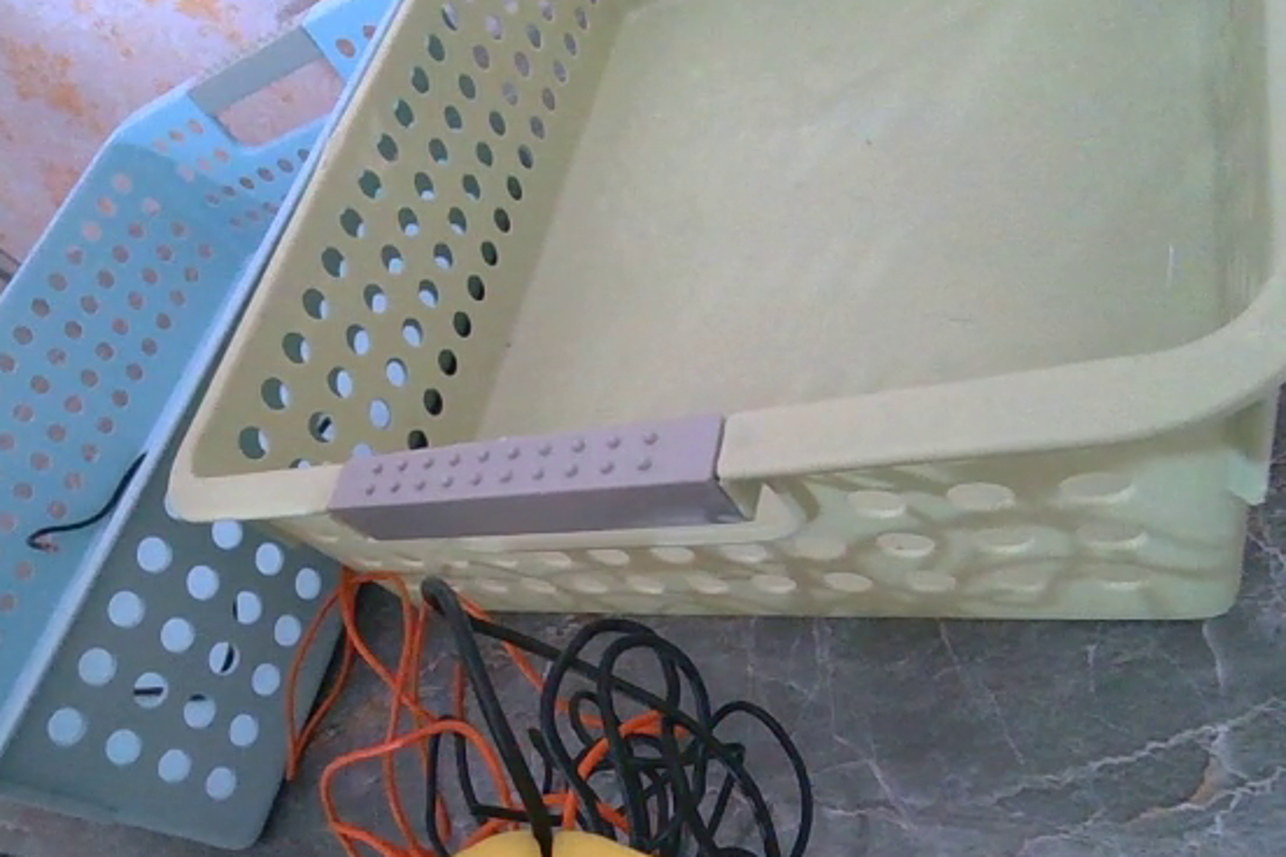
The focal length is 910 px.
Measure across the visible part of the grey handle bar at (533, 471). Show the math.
Real size ≈ 1.7 cm
Opposite edges: (531, 436), (538, 533)
Size in the image = √((538 − 531)² + (533 − 436)²) = 97 px
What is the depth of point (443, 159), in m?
0.29
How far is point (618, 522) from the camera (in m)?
0.14
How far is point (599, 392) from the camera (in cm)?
26.3
